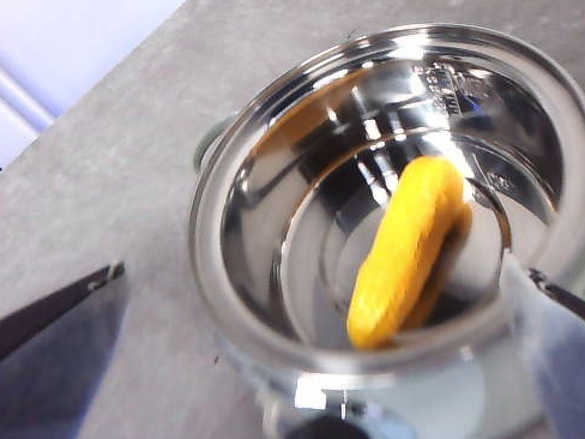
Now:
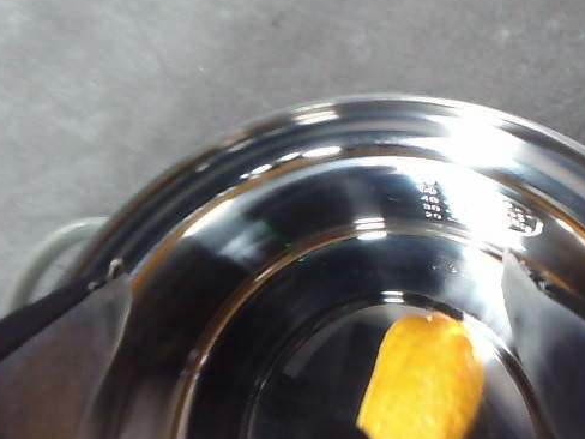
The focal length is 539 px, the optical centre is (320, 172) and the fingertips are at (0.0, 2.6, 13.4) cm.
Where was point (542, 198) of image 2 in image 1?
[472, 64]
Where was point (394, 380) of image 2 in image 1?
[408, 179]
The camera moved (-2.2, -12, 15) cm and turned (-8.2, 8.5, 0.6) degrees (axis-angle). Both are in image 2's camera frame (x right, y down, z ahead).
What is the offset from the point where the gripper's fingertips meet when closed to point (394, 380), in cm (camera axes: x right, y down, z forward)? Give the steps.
Same point in image 1: (408, 179)
Lens distortion: small
Corrected for the turn = (408, 179) rotated by (8.2, -8.5, -0.6) degrees = (327, 101)
Disparity in y = 101 − 380 = -279 px
Pixels from centre = 101 − 172 = -71 px
Depth = (focal length × move down − pixels from centre × move ahead) ÷ disparity = (539 × (-12) − (-71) × 15) ÷ (-279) = (-6468 − (-1065)) ÷ (-279) = -5403 ÷ (-279) = 19.4 cm
Right of the camera = (x − centre x) × depth ÷ focal length = (394 − 320) × 19.4 ÷ 539 = 2.7 cm
Down from the camera = (y − centre y) × depth ÷ focal length = (380 − 172) × 19.4 ÷ 539 = 7.5 cm
From the fingertips = (right, down, depth) − fingertips = (2.7, 7.5, 19.4) − (0.0, 2.6, 13.4) = (2.7, 4.9, 6.0) cm
Is that point where the fingertips would close? no
